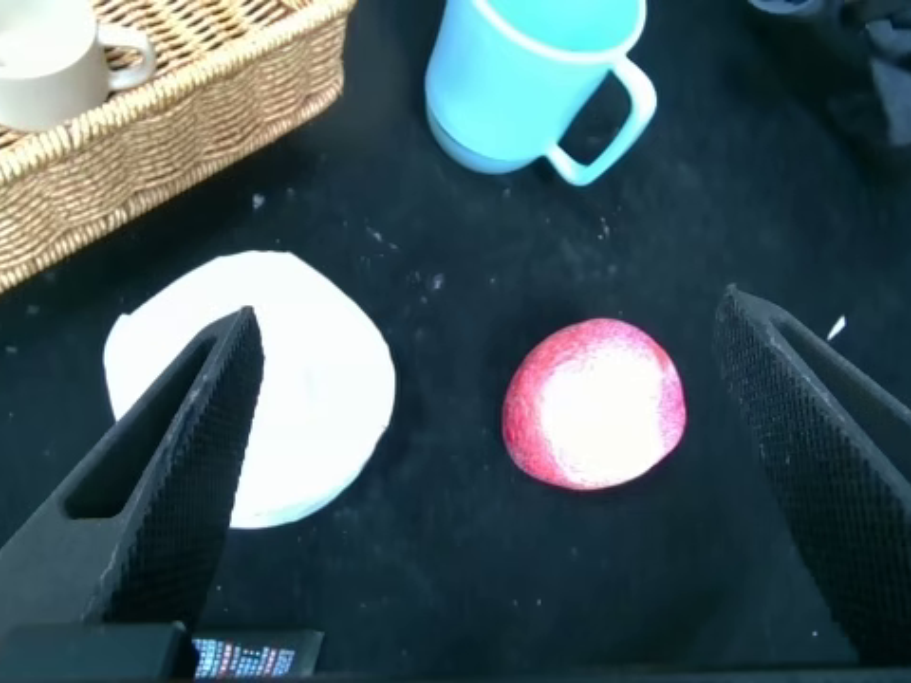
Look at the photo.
Query: If I'm looking through this camera, how far away is the light blue mug at (528,76) in m?
Result: 0.240 metres
Query: Measure the width of the red-pink peach at (596,403) from the image. (Unit: m)
Result: 0.073 metres
Query: Depth of the white lid at (317,395) from the viewer in m?
Result: 0.231 metres
